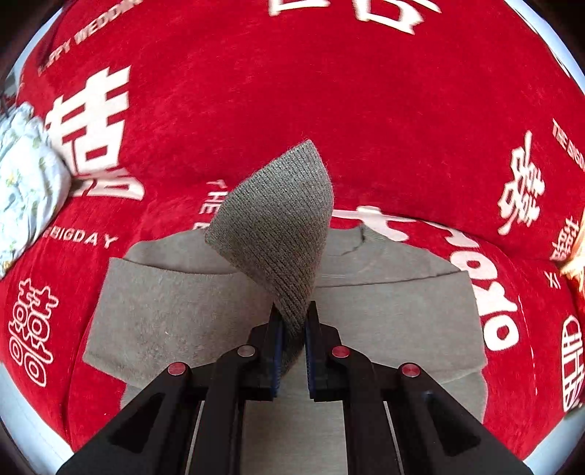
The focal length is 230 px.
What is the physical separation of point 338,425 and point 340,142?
0.310m

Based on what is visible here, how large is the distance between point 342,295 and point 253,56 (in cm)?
31.2

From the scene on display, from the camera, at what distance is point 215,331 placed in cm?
20.7

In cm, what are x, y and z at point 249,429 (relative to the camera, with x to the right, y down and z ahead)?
(-4.0, 16.2, 15.2)

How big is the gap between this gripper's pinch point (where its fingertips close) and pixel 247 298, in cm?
11.6

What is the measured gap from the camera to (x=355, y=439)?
3.9cm

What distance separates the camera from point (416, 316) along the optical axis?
0.764 feet

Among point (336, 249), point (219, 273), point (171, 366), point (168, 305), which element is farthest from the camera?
point (336, 249)

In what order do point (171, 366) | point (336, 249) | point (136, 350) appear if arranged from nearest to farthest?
point (171, 366), point (136, 350), point (336, 249)

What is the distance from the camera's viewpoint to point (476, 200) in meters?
0.271

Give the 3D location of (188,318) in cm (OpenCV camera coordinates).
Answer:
(-11.2, 7.3, 21.1)

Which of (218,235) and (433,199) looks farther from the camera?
(433,199)

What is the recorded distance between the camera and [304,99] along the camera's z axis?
0.225 metres

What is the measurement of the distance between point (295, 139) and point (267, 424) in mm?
311

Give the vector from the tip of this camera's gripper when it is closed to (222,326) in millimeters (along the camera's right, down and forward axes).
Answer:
(-73, 44, 81)

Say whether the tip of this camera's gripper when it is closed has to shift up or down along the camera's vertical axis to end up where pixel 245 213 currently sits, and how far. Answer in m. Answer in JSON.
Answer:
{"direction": "up", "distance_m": 0.049}

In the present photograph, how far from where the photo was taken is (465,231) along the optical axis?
0.347 metres

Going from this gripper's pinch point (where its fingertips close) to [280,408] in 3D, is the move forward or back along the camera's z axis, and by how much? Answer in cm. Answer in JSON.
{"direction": "forward", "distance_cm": 3.7}

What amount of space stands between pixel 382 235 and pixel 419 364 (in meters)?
0.180

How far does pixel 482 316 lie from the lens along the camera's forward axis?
0.243 metres

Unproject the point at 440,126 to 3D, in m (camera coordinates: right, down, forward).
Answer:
(0.193, -0.163, 0.221)

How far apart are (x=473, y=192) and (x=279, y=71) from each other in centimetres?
32.8

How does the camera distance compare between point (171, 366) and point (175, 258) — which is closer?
point (171, 366)

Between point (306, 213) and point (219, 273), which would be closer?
point (306, 213)

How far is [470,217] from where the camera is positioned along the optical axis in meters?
0.301

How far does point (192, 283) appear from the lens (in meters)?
0.237

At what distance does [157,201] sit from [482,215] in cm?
59.7
